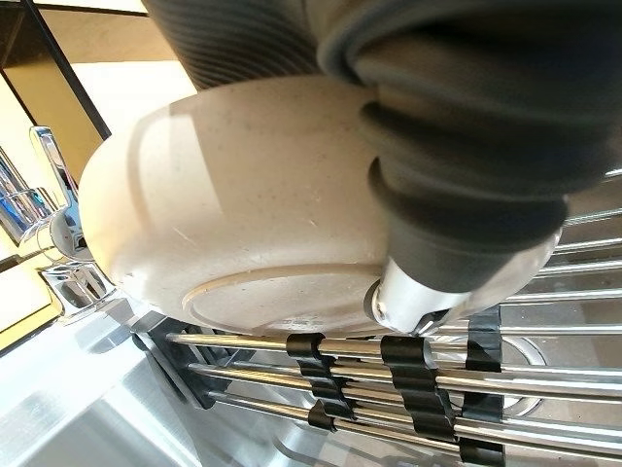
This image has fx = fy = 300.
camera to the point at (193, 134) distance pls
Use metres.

0.08 m

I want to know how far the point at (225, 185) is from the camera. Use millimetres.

83 mm

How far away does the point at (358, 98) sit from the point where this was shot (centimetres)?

7 cm

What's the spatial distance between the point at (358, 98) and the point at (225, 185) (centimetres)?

4 cm

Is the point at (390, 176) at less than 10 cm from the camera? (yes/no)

yes

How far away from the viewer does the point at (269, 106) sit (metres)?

0.08 m

